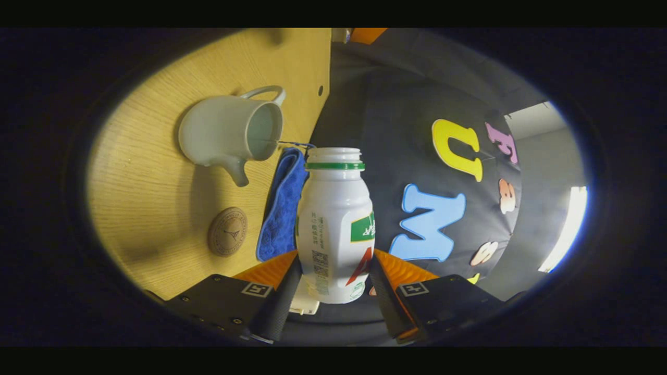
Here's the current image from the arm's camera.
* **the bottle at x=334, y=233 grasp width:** 0.05 meters
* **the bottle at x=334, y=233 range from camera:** 0.10 meters
